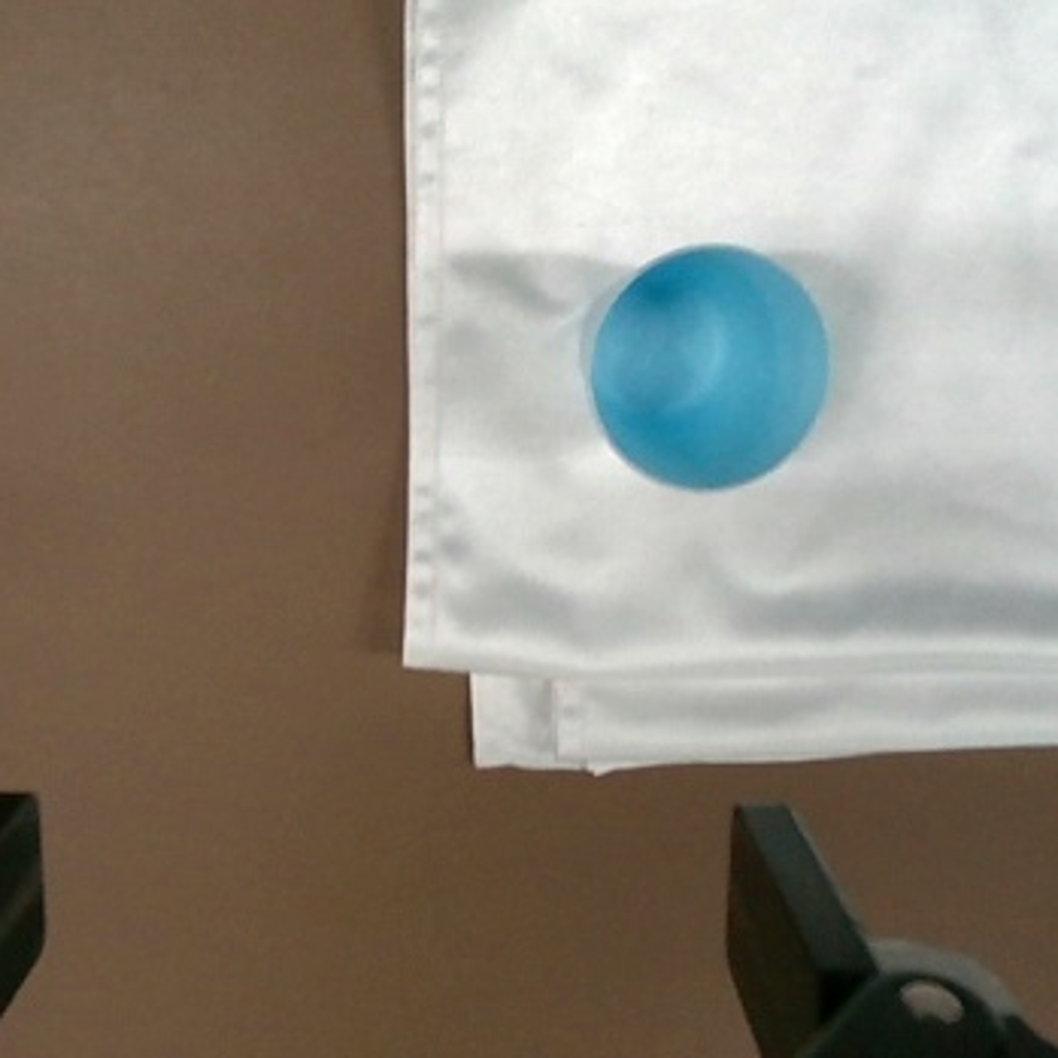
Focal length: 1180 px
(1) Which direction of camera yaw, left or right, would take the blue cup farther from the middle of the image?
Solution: left
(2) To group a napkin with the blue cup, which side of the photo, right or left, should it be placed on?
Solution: right
